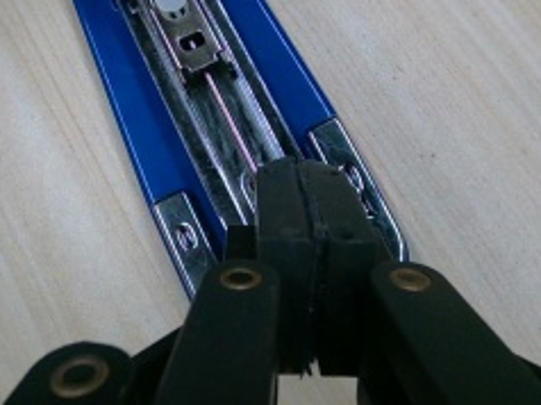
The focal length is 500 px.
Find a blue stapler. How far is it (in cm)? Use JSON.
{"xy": [223, 108], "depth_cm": 13.2}
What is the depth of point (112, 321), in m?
0.136
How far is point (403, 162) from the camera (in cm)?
14.3
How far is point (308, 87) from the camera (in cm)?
13.6
